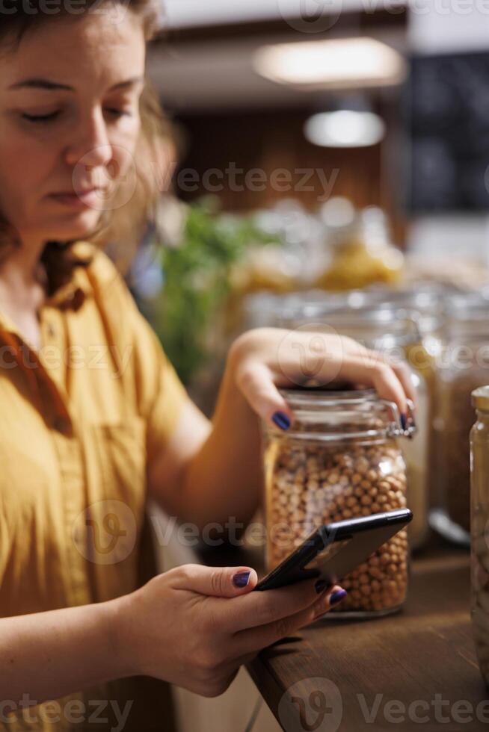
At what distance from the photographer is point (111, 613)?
0.58m

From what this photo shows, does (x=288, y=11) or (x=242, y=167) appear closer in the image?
(x=288, y=11)

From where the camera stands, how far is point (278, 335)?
30.4 inches

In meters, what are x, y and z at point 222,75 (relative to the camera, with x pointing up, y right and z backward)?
(1.74, -0.13, -4.87)

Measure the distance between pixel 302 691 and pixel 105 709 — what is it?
1.29 feet

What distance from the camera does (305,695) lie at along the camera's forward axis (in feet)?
1.65

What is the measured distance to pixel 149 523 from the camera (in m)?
0.95

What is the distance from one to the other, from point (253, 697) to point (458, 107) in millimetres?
2507

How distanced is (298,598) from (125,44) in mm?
492

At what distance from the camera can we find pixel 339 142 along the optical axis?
17.7 feet

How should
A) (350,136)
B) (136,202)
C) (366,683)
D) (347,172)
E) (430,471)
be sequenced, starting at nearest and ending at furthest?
(366,683)
(430,471)
(136,202)
(350,136)
(347,172)

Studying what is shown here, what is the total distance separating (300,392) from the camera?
0.67m

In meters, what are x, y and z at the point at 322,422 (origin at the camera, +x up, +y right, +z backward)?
(-0.04, 0.06, -0.64)

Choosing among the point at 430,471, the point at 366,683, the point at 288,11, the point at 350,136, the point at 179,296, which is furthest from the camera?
the point at 350,136

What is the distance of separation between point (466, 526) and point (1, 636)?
443 millimetres

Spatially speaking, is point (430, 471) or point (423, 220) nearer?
point (430, 471)

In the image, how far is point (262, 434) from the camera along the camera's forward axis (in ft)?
2.31

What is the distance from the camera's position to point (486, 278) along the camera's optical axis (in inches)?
50.5

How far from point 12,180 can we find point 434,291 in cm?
53

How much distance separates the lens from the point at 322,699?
50cm

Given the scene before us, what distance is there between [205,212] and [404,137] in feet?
5.74

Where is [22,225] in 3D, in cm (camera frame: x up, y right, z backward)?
(14, -22, -79)

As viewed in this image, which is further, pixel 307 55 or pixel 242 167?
pixel 242 167
